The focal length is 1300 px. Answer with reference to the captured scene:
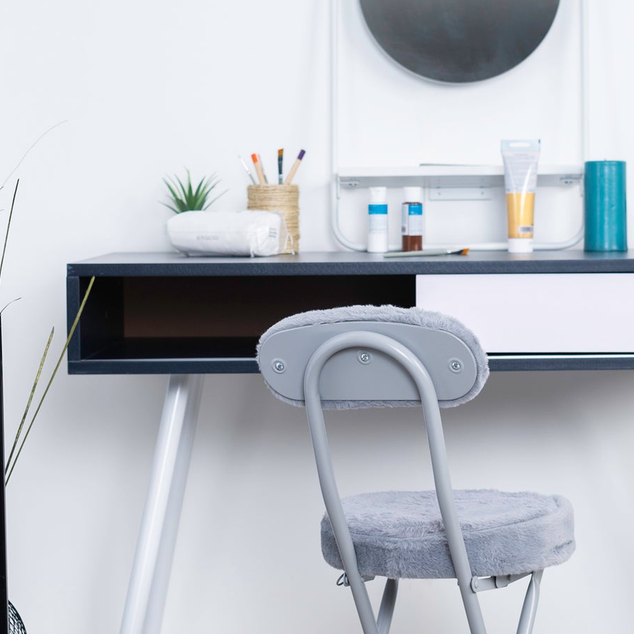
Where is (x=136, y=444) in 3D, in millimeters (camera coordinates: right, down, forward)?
(-352, 249, 2562)

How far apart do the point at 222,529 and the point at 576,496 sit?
2.29 ft

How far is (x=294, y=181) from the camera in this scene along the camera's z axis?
2.51 m

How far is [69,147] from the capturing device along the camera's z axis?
8.35 feet

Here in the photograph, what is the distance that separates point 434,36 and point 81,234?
772mm

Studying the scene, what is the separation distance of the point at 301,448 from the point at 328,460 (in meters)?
0.86

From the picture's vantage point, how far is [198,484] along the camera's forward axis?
2565 millimetres

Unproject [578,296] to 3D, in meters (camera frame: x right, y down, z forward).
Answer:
(0.42, -0.03, 2.08)

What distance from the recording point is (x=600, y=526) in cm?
250

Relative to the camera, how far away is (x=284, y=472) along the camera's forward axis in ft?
8.37

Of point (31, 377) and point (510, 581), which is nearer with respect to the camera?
point (510, 581)

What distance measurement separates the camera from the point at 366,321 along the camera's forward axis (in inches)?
63.3

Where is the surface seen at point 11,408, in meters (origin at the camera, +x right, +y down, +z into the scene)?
(-0.60, 0.18, 2.60)

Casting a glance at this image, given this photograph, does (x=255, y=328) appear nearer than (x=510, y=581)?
No

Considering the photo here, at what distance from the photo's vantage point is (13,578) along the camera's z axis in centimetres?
257

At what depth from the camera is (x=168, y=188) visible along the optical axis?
2528mm

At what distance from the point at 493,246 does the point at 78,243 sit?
0.80 m

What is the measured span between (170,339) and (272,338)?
0.89 meters

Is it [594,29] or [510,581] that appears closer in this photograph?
[510,581]

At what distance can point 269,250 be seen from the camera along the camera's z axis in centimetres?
224

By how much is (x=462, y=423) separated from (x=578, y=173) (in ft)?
1.72
